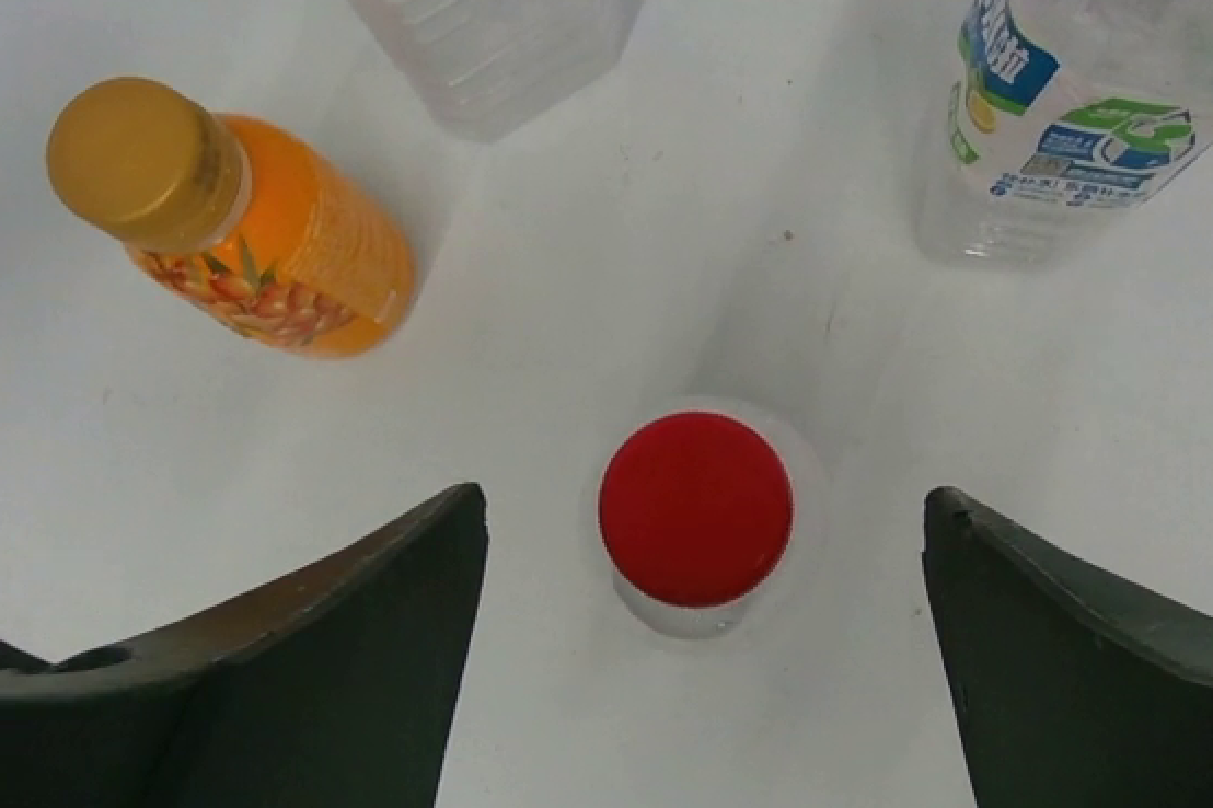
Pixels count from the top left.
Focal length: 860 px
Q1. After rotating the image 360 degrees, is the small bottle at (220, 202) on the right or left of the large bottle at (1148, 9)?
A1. left

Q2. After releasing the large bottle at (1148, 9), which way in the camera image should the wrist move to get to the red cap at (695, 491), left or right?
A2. left

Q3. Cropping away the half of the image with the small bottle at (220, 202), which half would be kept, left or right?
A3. right

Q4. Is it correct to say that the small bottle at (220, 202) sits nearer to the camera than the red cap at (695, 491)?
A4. no

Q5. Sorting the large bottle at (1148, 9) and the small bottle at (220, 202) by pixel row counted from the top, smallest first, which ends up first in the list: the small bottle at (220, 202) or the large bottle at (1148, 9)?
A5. the large bottle

